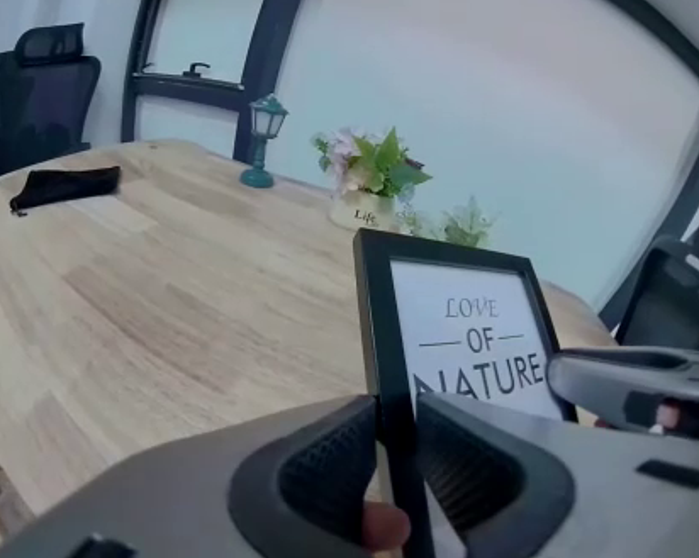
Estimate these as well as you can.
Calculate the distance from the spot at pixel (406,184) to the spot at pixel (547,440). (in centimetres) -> That's roughly 39 cm.
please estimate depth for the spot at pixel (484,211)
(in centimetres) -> It's roughly 81 cm from the lens.
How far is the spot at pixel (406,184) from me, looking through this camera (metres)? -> Its depth is about 0.38 m.
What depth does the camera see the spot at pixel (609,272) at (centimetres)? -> Estimated at 72 cm.
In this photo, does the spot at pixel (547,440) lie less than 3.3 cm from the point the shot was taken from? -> No
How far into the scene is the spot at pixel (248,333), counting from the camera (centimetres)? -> Depth: 23 cm.
